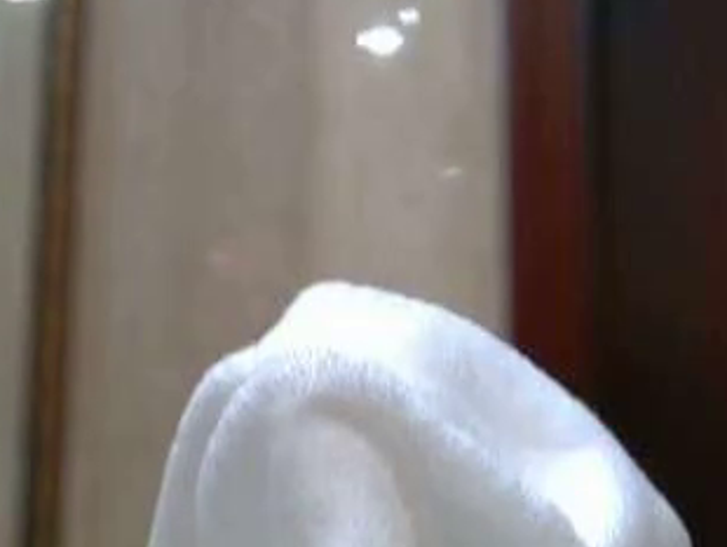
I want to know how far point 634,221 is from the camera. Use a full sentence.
The distance from the camera to point 634,221 is 71.4cm.
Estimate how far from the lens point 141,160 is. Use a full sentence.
Point 141,160 has a depth from the camera of 78.5cm.
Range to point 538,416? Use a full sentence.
The camera is separated from point 538,416 by 21.8cm.
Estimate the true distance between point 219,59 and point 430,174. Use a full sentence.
The estimated distance from point 430,174 to point 219,59 is 24.4cm.
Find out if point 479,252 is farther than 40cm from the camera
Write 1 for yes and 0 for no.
1
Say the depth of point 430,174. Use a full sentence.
The camera is separated from point 430,174 by 68.9cm.
